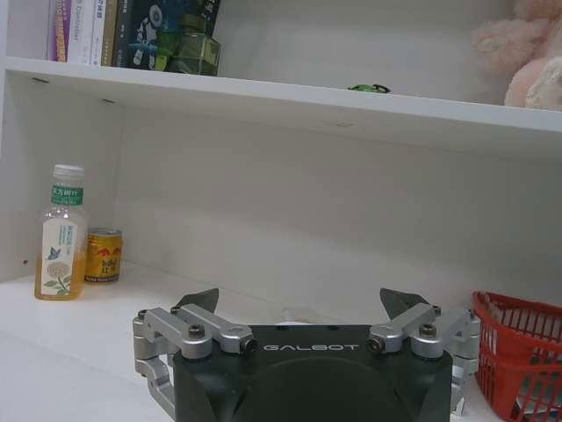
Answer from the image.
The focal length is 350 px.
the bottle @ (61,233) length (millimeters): 204
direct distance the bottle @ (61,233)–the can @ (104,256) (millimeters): 99
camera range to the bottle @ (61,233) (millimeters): 503
